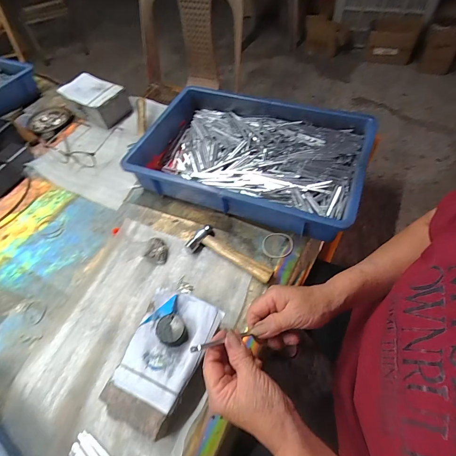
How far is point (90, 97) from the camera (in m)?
0.732
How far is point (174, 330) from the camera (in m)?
0.382
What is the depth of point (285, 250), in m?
0.516
